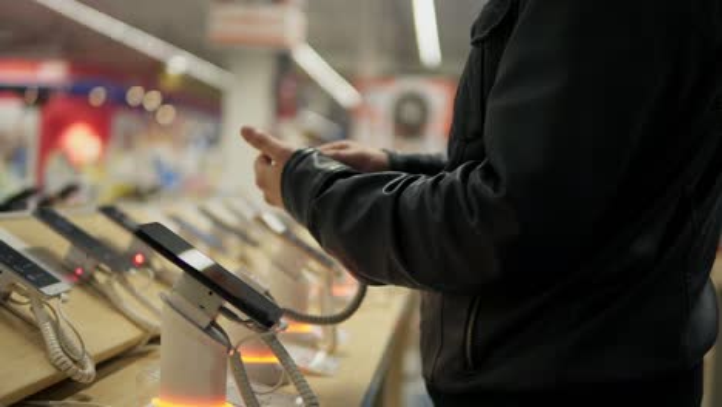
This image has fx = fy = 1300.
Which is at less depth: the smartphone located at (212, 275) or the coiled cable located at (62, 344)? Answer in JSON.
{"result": "smartphone"}

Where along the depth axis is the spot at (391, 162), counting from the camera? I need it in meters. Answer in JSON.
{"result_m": 1.52}

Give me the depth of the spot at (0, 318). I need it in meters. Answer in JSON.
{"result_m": 1.39}

